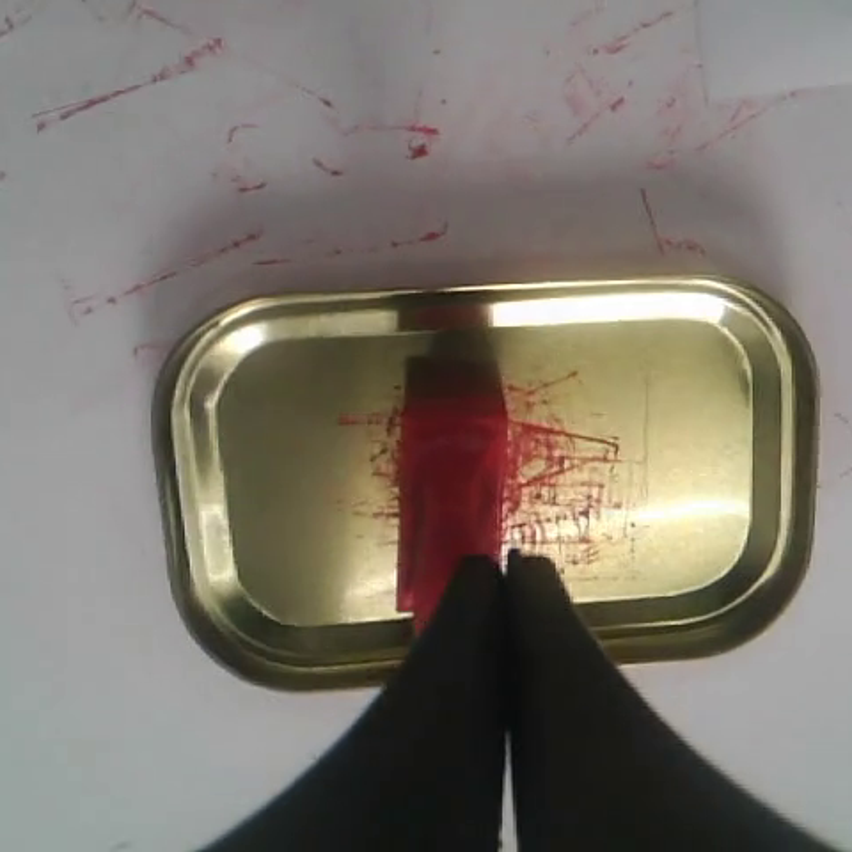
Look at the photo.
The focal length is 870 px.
For the tool tip to get to the thin white paper at pixel x=764, y=45, move it 5 cm to the right, 7 cm up and 9 cm forward.
